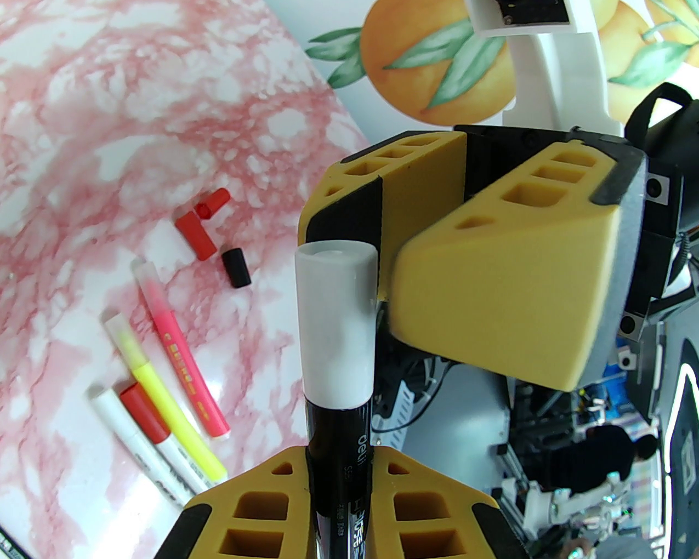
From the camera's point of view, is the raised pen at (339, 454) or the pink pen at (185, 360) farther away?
The pink pen
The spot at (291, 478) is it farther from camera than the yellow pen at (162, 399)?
No
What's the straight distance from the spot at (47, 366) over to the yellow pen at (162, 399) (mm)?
79 millimetres
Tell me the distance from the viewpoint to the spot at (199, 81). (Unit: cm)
31.2 centimetres
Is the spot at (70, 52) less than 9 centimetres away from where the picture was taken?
No
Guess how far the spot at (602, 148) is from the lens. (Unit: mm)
70 millimetres
